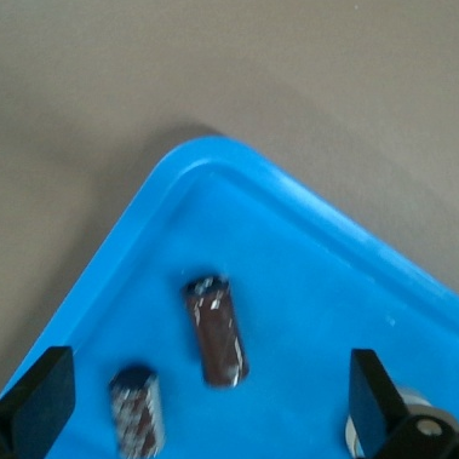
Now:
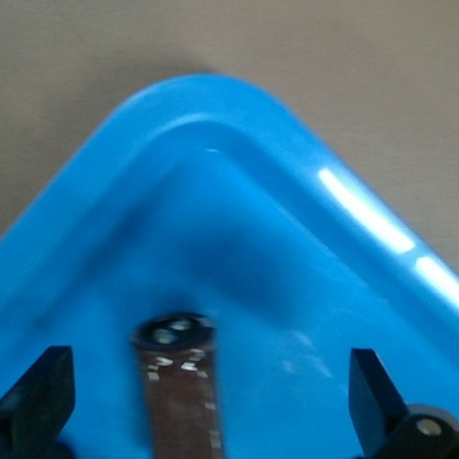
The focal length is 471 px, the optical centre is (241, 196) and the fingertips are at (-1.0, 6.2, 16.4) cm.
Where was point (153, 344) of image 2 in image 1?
[193, 294]
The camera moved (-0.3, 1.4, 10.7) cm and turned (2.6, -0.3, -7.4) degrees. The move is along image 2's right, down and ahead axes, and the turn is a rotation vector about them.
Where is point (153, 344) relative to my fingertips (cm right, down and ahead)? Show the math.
Match in image 1: (193, 294)
Lens distortion: small
With the camera's turn undone = (193, 294) rotated by (-2.6, 0.3, 7.4) degrees = (181, 309)
Disparity in y = 309 - 344 = -35 px
Pixels from centre = 309 - 196 = 113 px
Depth = (focal length * move down - pixels from centre * move ahead) / disparity = (471 * 1.4 - 113 * 10.7) / (-35) = (659.4 - 1209.1) / (-35) = -549.7 / (-35) = 15.7 cm
Right of the camera = (x - centre x) * depth / focal length = (153 - 241) * 15.7 / 471 = -2.9 cm
Down from the camera = (y - centre y) * depth / focal length = (344 - 196) * 15.7 / 471 = 4.9 cm
Offset = (right, down, depth) - fingertips = (-2.9, 4.9, 15.7) - (-1.0, 6.2, 16.4) = (-1.9, -1.3, -0.7) cm
Would closing now pinch that exact spot? maybe
